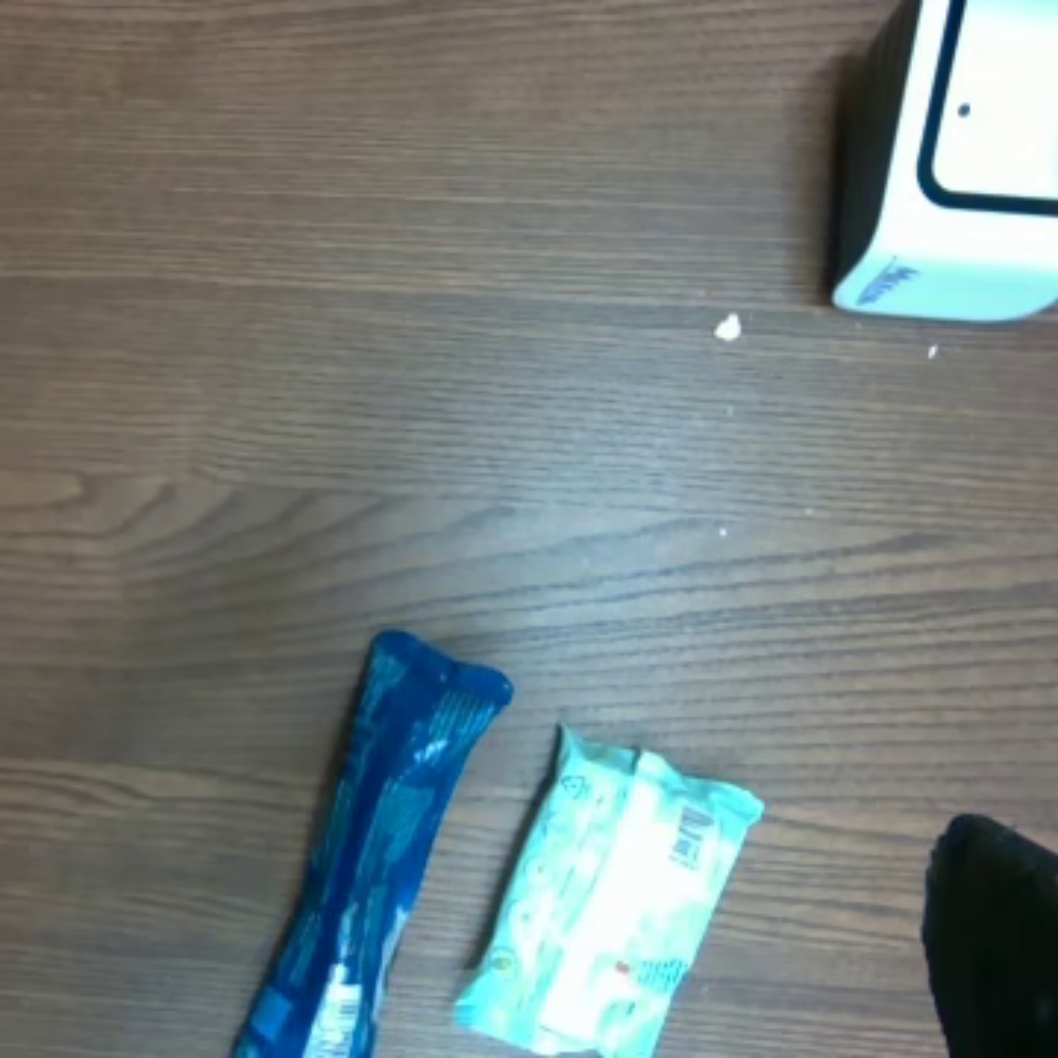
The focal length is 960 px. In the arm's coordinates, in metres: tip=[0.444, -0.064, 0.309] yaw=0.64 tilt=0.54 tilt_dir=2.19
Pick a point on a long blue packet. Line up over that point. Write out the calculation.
Long blue packet: pixel (436, 700)
Where the gripper would land: (397, 677)
Gap right in the image ≈ 0.016 m
Gap up in the image ≈ -0.008 m
Image right, in the arm's axes = (cos(yaw), sin(yaw)) = (cos(0.64), sin(0.64)) = (0.802, 0.597)
Image up, in the arm's axes = (-sin(yaw), cos(yaw)) = (-0.597, 0.802)
Move = gap right * image right + gap up * image up = 0.016 * (0.802, 0.597) + (-0.008) * (-0.597, 0.802) = (0.018, 0.003) m
Goal = tip + move = (0.444, -0.064) + (0.018, 0.003) = (0.462, -0.061) m
Length of the move = sqrt(0.018^2 + 0.003^2) = 0.018 m
Lined up to begin with (within 0.02 m)? 0.018 < 0.02, so yes
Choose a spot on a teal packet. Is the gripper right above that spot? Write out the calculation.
Teal packet: pixel (636, 836)
Where the gripper would land: (397, 677)
Gap right in the image ≈ 0.095 m
Gap up in the image ≈ -0.060 m
Image right, in the arm's axes = (cos(yaw), sin(yaw)) = (cos(0.64), sin(0.64)) = (0.802, 0.597)
Image up, in the arm's axes = (-sin(yaw), cos(yaw)) = (-0.597, 0.802)
Move = gap right * image right + gap up * image up = 0.095 * (0.802, 0.597) + (-0.060) * (-0.597, 0.802) = (0.112, 0.009) m
Goal = tip + move = (0.444, -0.064) + (0.112, 0.009) = (0.556, -0.055) m
Length of the move = sqrt(0.112^2 + 0.009^2) = 0.112 m
Lined up (within 0.02 m)? 0.112 >= 0.02, so no
